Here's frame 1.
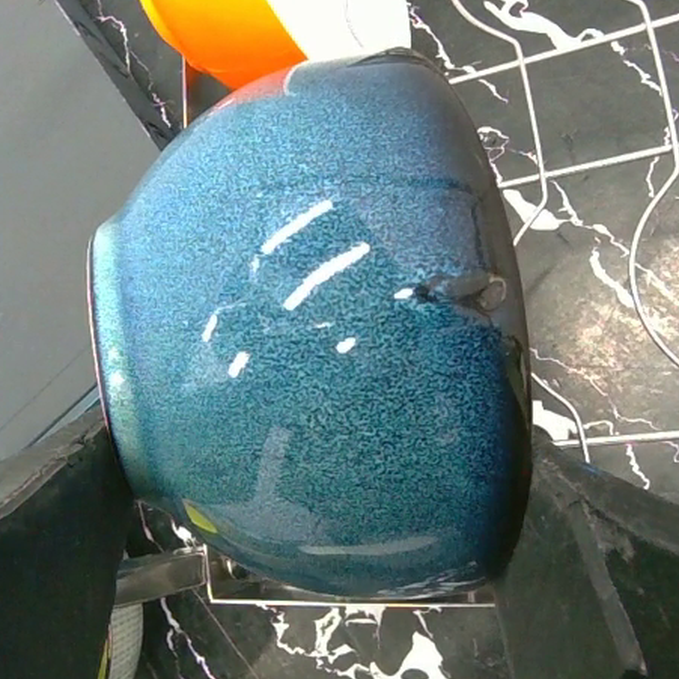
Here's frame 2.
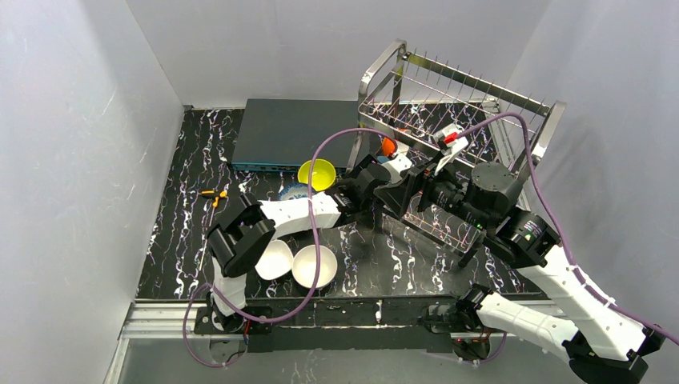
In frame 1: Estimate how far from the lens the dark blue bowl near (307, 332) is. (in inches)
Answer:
3.7 inches
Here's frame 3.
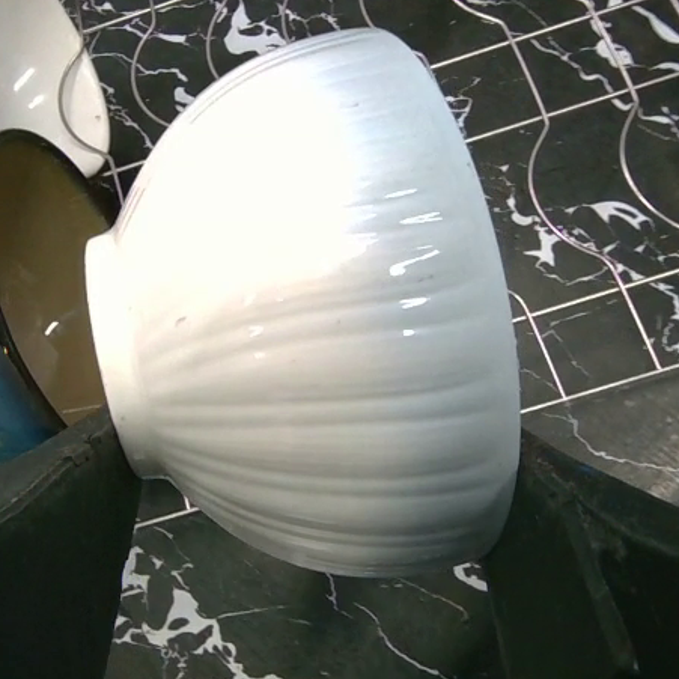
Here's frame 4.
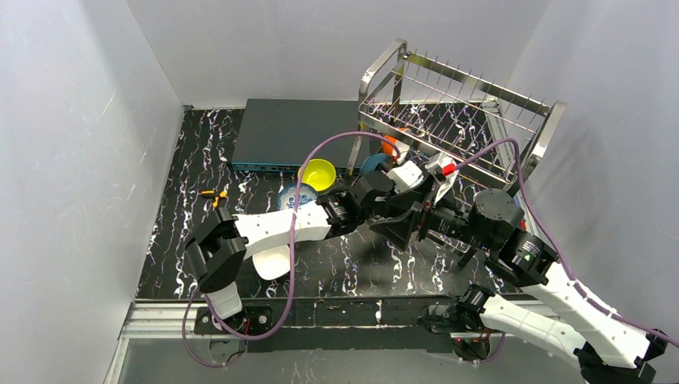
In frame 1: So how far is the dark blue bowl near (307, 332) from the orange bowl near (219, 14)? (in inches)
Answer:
4.8 inches
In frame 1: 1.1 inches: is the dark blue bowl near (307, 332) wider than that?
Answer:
yes
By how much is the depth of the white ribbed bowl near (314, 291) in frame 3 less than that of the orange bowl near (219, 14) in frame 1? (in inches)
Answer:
3.2 inches
